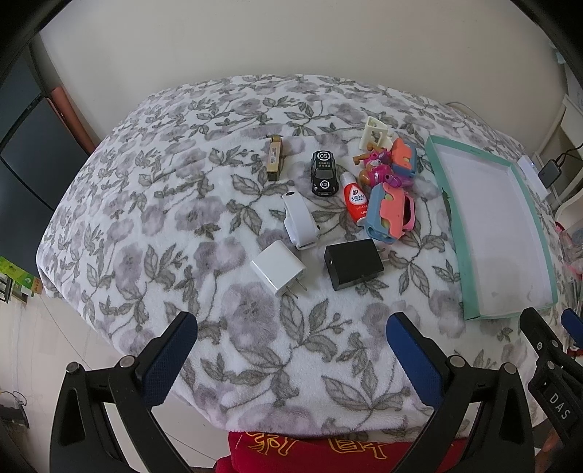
Depth to point (322, 428), please. (Unit: metres)
0.163 meters
Estimate how far from the lens point (151, 110) is. (Unit: metres)
0.488 meters
Tell me the distance from the viewpoint to point (321, 251). (Unit: metres)
0.252 meters
Need depth of point (302, 280) from the camera. (Unit: metres)
0.240 meters
Camera-to-point (164, 356) range (metres)?
0.072 meters
